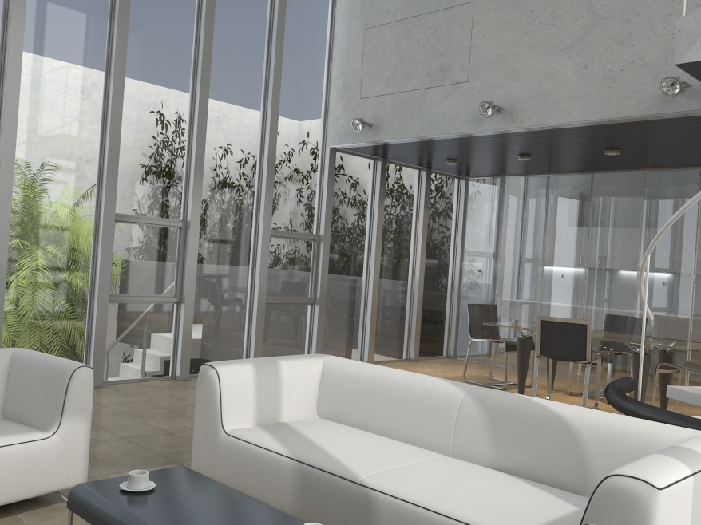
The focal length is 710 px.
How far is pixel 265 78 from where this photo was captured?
7.93 m

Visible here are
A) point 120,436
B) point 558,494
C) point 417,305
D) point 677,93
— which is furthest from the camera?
point 417,305

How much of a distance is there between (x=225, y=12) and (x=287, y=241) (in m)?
2.59

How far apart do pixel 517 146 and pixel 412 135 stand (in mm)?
1150

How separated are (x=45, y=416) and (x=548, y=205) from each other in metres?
7.39

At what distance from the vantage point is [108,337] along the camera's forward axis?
6.81 m

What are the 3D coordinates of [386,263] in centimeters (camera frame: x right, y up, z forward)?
(49, -2, 949)

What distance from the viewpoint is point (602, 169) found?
876cm

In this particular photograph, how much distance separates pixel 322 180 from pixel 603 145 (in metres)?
3.25

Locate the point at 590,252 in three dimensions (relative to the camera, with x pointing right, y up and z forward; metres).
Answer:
(3.07, 0.13, 8.96)

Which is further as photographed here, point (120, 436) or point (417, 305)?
point (417, 305)

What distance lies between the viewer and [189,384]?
7039mm

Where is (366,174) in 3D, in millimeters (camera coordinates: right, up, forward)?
(203, 1139, 9130)

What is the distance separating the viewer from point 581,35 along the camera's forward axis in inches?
245

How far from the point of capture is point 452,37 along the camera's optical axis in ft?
23.8

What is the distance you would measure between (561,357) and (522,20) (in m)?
3.27

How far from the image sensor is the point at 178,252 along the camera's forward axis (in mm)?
7279

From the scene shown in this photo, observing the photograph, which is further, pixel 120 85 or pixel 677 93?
pixel 120 85

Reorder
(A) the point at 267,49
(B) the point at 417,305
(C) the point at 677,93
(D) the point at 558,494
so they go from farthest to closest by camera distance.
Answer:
(B) the point at 417,305 > (A) the point at 267,49 > (C) the point at 677,93 > (D) the point at 558,494

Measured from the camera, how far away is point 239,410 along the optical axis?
389cm

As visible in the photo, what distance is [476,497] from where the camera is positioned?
2.89m

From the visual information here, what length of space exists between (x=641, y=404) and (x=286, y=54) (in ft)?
19.6

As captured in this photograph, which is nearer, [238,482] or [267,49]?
[238,482]
